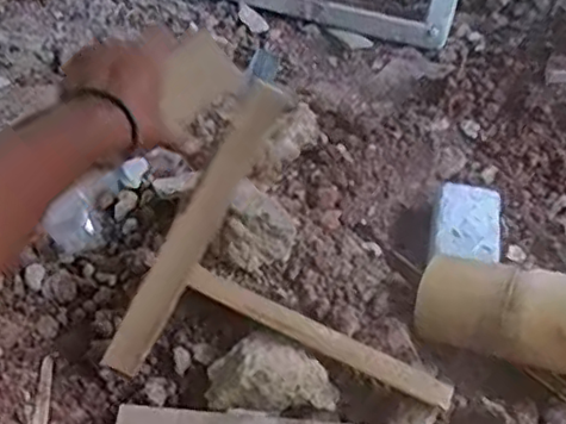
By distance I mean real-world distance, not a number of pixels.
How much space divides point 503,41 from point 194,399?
2.370ft

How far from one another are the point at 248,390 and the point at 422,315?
7.59 inches

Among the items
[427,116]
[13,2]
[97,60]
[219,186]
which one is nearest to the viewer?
[97,60]

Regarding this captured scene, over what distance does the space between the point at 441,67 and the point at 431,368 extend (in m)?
0.509

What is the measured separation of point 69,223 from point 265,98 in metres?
0.322

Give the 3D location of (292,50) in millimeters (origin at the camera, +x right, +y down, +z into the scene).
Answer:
(15, -258, 1149)

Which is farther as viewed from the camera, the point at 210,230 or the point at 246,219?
the point at 246,219

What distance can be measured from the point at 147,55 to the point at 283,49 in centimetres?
63.9

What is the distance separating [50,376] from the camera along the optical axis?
75.0cm

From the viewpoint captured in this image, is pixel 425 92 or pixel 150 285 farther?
pixel 425 92

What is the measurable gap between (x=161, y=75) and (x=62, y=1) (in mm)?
726

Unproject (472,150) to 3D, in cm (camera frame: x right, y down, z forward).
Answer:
(25.9, -8.4, 98.2)

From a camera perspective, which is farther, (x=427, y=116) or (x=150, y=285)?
(x=427, y=116)

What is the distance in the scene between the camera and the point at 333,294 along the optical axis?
0.774m

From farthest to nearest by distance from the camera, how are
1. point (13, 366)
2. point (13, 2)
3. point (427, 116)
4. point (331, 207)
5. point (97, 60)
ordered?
1. point (13, 2)
2. point (427, 116)
3. point (331, 207)
4. point (13, 366)
5. point (97, 60)

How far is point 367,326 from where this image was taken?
0.755m

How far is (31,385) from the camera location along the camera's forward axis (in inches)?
29.13

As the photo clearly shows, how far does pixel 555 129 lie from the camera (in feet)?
3.173

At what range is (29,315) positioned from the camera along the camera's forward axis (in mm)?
777

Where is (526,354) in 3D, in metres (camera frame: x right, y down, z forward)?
(0.234, 0.137, 0.693)

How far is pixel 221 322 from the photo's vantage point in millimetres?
780

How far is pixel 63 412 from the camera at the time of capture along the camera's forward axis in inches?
28.97

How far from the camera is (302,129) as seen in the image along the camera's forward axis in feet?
3.102
